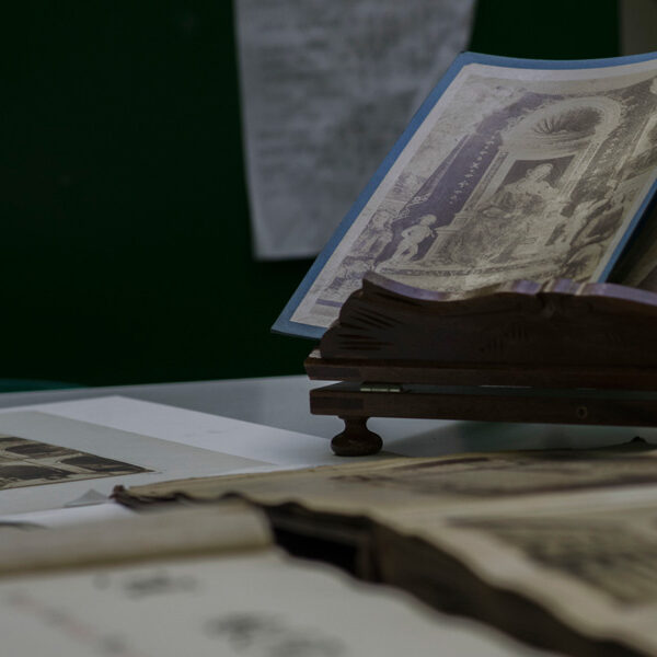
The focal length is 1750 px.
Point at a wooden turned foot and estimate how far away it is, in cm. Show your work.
Location: (356, 439)
Edge pixels: (331, 441), (382, 440)
Size in the image = √((382 − 331)² + (441 − 440)²) = 51 px
True size ≈ 3.0 cm
Depth = focal length × true size / size in the image = 1750 × 3.0 / 51 = 102.9 cm
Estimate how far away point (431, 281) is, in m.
1.048
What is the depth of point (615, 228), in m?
1.001
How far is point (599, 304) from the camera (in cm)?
92.3
